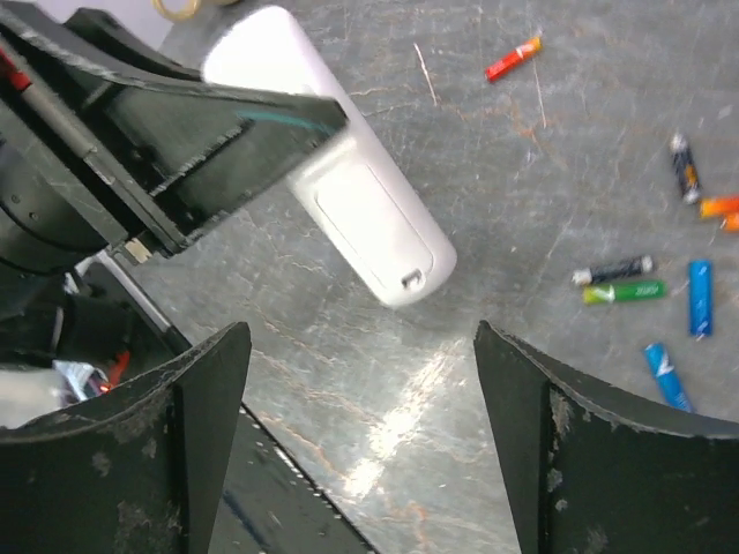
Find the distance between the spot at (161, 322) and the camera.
~437 millimetres.
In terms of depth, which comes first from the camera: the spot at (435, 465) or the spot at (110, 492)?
The spot at (110, 492).
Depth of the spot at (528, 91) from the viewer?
~330 millimetres.
